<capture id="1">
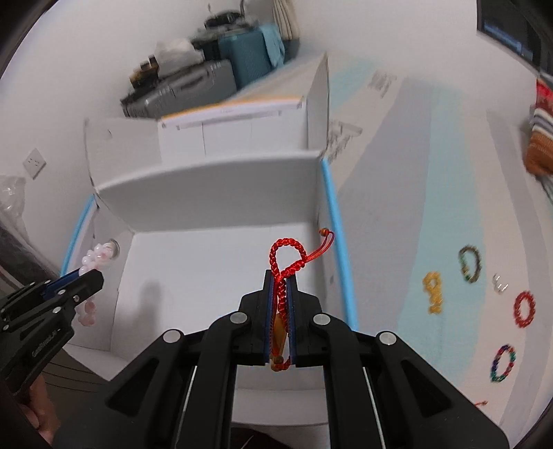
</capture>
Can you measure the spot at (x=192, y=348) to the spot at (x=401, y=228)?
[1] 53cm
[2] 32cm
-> 2
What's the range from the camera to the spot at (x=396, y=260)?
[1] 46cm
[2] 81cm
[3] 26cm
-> 3
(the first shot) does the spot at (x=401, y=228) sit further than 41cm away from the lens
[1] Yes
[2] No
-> 2
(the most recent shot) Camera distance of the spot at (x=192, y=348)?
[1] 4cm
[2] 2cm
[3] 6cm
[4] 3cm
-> 3
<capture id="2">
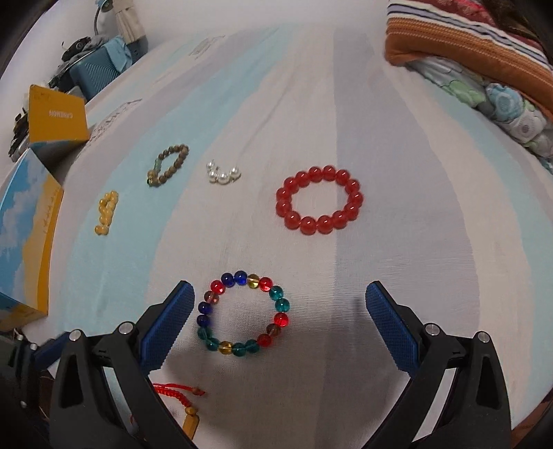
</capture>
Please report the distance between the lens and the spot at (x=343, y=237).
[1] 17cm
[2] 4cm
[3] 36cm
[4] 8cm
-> 1
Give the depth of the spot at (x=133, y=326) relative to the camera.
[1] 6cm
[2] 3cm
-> 1
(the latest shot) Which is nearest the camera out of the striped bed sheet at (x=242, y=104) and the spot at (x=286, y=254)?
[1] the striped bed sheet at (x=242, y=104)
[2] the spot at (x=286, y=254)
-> 2
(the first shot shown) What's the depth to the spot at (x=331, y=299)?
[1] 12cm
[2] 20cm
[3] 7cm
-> 2
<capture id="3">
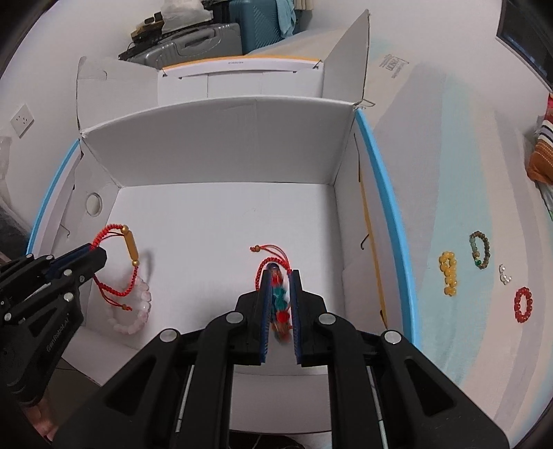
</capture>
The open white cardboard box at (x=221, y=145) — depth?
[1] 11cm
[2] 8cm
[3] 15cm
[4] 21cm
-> 4
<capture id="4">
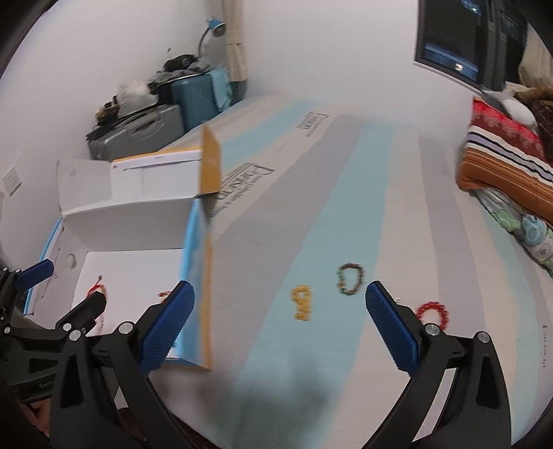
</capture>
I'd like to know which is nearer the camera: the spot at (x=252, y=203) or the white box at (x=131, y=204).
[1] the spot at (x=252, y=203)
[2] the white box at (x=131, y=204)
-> 2
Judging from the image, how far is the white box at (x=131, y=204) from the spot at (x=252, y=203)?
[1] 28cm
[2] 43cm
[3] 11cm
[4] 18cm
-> 1
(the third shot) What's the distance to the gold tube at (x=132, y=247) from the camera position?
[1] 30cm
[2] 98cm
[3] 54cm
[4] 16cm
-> 4
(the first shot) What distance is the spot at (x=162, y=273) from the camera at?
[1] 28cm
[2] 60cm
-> 1
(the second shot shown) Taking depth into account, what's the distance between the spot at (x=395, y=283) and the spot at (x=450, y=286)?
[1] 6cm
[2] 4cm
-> 1
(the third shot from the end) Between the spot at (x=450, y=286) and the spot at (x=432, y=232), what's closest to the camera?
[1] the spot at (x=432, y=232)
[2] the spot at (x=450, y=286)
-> 2
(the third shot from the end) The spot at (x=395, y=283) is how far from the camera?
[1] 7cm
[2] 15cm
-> 2
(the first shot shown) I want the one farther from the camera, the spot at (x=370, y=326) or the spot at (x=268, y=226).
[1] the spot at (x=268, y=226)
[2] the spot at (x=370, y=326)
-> 1
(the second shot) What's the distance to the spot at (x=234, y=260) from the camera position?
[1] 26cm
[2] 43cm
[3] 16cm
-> 3
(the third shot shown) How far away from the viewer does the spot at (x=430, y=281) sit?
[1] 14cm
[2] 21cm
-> 2
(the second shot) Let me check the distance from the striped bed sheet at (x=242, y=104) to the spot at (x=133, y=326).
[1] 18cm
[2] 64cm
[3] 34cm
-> 3
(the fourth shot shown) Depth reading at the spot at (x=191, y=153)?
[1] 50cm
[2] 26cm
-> 1
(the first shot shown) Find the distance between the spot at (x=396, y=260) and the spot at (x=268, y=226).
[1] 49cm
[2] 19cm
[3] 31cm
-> 2
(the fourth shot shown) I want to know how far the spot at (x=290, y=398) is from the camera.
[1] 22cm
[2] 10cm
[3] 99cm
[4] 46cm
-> 1
